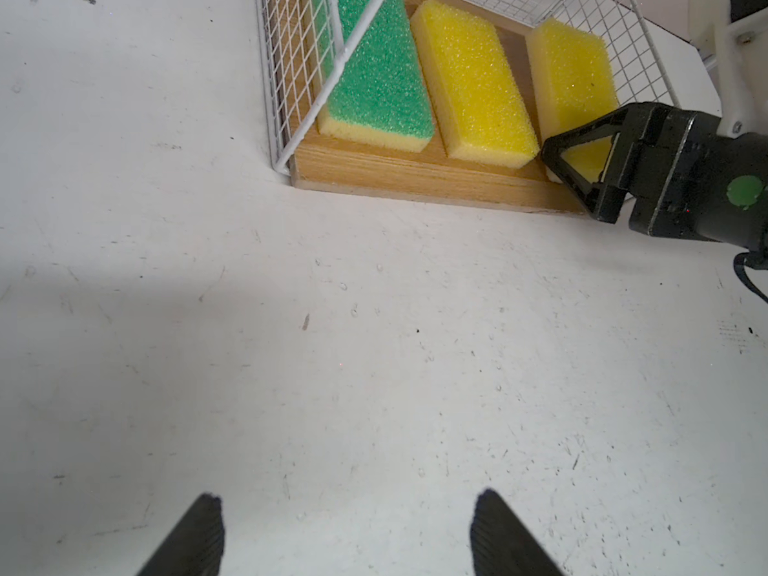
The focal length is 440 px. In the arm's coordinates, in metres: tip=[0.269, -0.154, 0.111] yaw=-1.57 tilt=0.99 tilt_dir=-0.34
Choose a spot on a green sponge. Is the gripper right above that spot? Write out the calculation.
Green sponge: pixel (376, 72)
Where the gripper would land: (227, 501)
Error right in the image ≈ 0.055 m
Error up in the image ≈ 0.210 m
Image right, in the arm's axes = (cos(yaw), sin(yaw)) = (cos(-1.57), sin(-1.57)) = (0.001, -1.000)
Image up, in the arm's axes = (-sin(yaw), cos(yaw)) = (1.000, 0.001)
Move = error right × image right + error up × image up = 0.055 × (0.001, -1.000) + 0.210 × (1.000, 0.001) = (0.210, -0.055) m
New position = tip + move = (0.269, -0.154) + (0.210, -0.055) = (0.479, -0.209) m
Distance to move = √(0.210² + (-0.055)²) = 0.217 m
Lined up (within 0.02 m)? 0.217 ≥ 0.02, so no
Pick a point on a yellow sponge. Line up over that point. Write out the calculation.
Yellow sponge: pixel (476, 78)
Where the gripper would land: (227, 501)
Error right in the image ≈ 0.135 m
Error up in the image ≈ 0.242 m
Image right, in the arm's axes = (cos(yaw), sin(yaw)) = (cos(-1.57), sin(-1.57)) = (0.001, -1.000)
Image up, in the arm's axes = (-sin(yaw), cos(yaw)) = (1.000, 0.001)
Move = error right × image right + error up × image up = 0.135 × (0.001, -1.000) + 0.242 × (1.000, 0.001) = (0.242, -0.135) m
New position = tip + move = (0.269, -0.154) + (0.242, -0.135) = (0.511, -0.289) m
Distance to move = √(0.242² + (-0.135)²) = 0.277 m
Lined up to begin with (within 0.02 m)? 0.277 ≥ 0.02, so no
